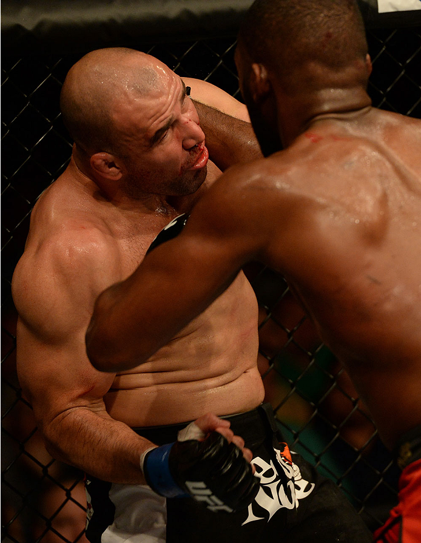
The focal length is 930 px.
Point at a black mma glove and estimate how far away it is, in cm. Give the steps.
Location: (202, 472)
Endpoints: (144, 462), (258, 485)
Apparent size = sqrt((258 - 144)**2 + (485 - 462)**2) = 116 px
Actual size ~ 18.0 cm
Depth = focal length * actual size / apparent size = 930 * 18.0 / 116 = 144.3 cm
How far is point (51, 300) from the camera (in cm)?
166.9
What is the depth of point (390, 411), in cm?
140.4
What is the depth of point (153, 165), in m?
1.767
